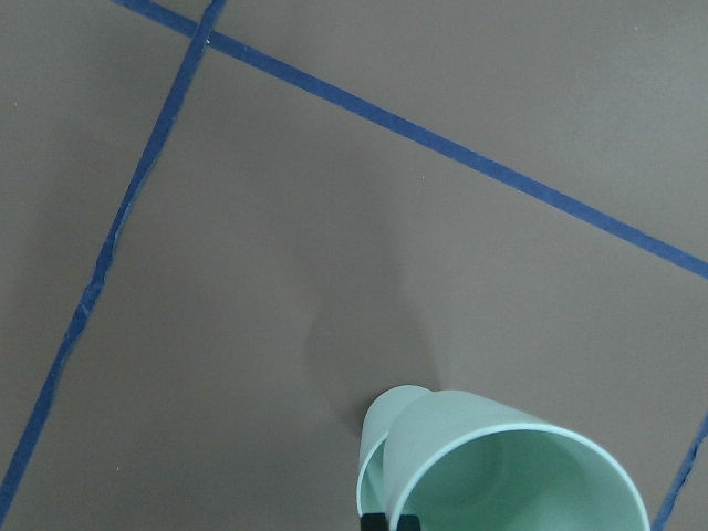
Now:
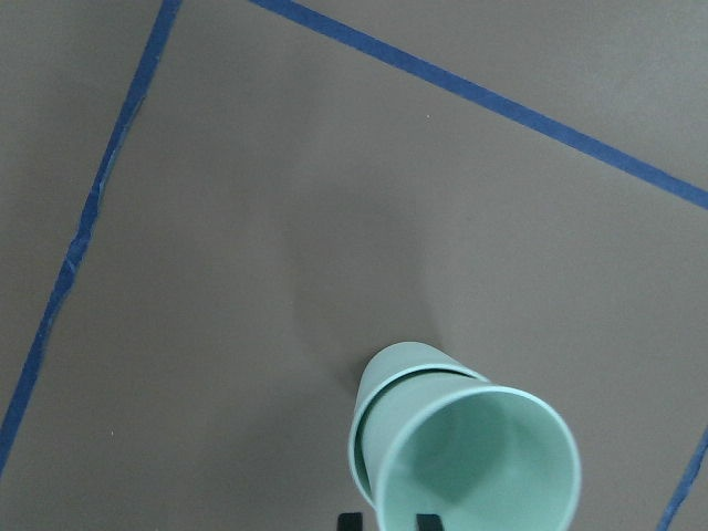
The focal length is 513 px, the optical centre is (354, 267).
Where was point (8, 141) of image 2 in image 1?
[30, 192]
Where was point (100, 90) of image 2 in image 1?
[118, 147]
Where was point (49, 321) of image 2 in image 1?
[62, 361]
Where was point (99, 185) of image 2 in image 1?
[114, 235]
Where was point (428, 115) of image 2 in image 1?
[423, 176]
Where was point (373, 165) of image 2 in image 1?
[371, 220]
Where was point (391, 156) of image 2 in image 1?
[387, 212]
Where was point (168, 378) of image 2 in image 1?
[173, 417]
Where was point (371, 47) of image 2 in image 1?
[371, 113]
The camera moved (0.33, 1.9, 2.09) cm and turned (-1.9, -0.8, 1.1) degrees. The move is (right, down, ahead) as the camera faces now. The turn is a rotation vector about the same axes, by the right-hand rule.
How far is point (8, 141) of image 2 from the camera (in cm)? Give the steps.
In image 1: (30, 192)
Lens distortion: small
With the camera's turn undone = (30, 192) rotated by (1.9, 0.8, -1.1) degrees = (37, 181)
Parallax in y = 181 - 141 = 40 px
Pixels from centre = 181 - 267 = -86 px
Depth = (focal length * move down - pixels from centre * move ahead) / parallax = (513 * 1.9 - (-86) * 2.09) / 40 = (974.7 - (-179.74)) / 40 = 1154.44 / 40 = 28.9 cm
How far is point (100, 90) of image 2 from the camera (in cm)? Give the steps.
In image 1: (118, 147)
Lens distortion: small
With the camera's turn undone = (118, 147) rotated by (1.9, 0.8, -1.1) degrees = (122, 134)
Parallax in y = 134 - 90 = 44 px
Pixels from centre = 134 - 267 = -133 px
Depth = (focal length * move down - pixels from centre * move ahead) / parallax = (513 * 1.9 - (-133) * 2.09) / 44 = (974.7 - (-277.97)) / 44 = 1252.67 / 44 = 28.5 cm
